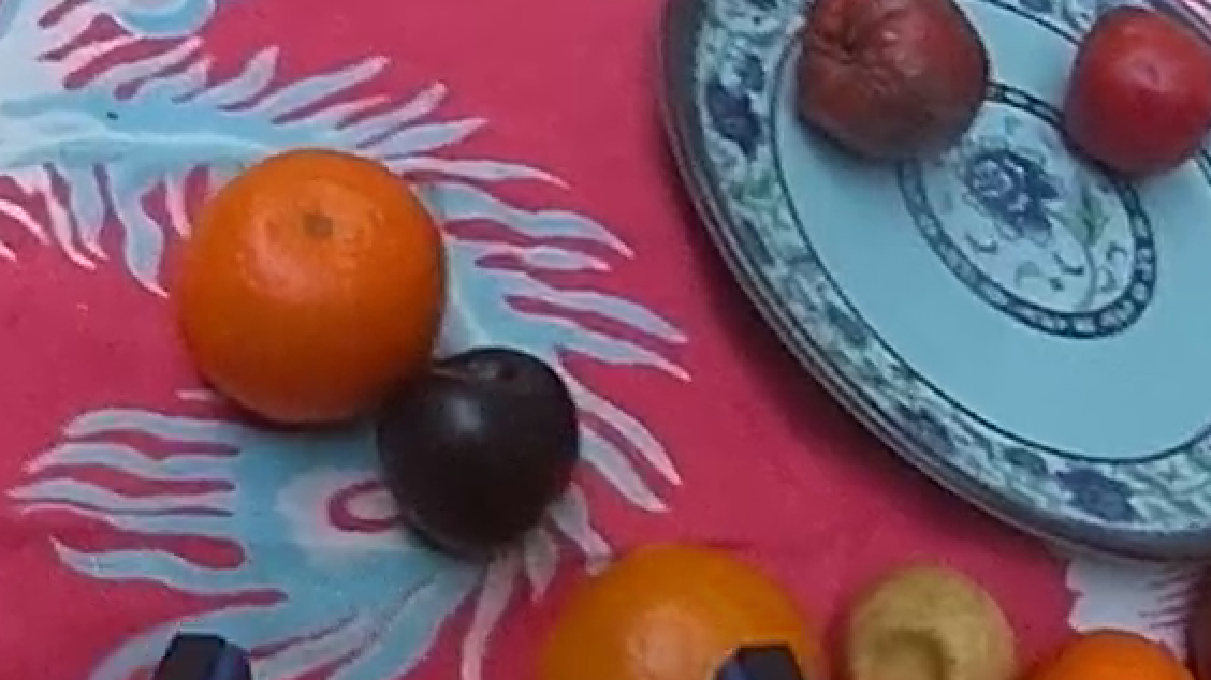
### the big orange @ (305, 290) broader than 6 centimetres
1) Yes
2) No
2

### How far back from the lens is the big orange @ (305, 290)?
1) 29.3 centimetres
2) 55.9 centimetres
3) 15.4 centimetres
3

